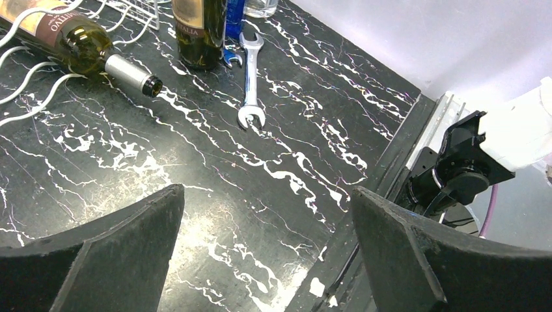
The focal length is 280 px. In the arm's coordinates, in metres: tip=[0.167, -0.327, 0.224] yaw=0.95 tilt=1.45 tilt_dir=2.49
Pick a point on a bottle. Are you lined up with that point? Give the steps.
Bottle: pixel (200, 14)
Spot straight below the gripper: (222, 270)
Offset right in the image ≈ -0.072 m
Offset up in the image ≈ 0.294 m
Image right, in the arm's axes = (cos(yaw), sin(yaw)) = (cos(0.95), sin(0.95)) = (0.582, 0.813)
Image up, in the arm's axes = (-sin(yaw), cos(yaw)) = (-0.813, 0.582)
Move = offset right * image right + offset up * image up = -0.072 * (0.582, 0.813) + 0.294 * (-0.813, 0.582) = (-0.281, 0.113) m
Target = tip + move = (0.167, -0.327) + (-0.281, 0.113) = (-0.114, -0.214) m
Distance to move = sqrt((-0.281)^2 + 0.113^2) = 0.303 m
Lined up (within 0.02 m)? 0.303 >= 0.02, so no
